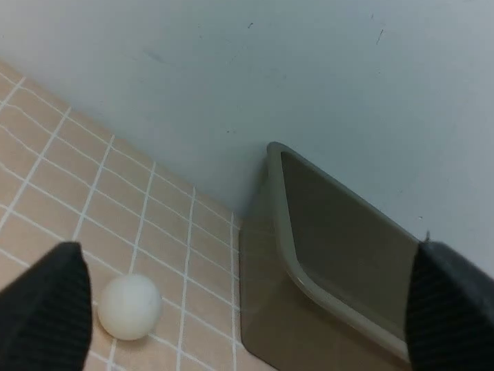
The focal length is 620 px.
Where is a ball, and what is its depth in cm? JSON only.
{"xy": [130, 300], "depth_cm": 37.6}
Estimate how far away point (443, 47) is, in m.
0.58
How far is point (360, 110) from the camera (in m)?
0.61
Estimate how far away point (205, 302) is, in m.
0.49
